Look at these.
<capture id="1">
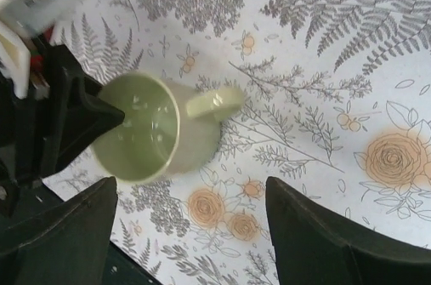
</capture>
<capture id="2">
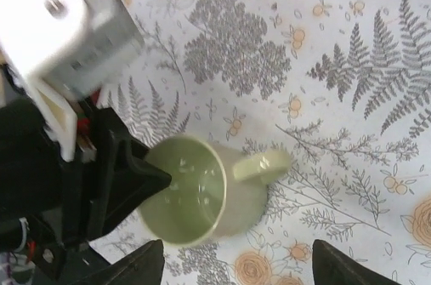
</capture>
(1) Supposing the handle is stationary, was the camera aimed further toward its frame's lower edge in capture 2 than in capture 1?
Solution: no
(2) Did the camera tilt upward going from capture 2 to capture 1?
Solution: no
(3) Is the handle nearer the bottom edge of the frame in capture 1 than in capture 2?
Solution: no
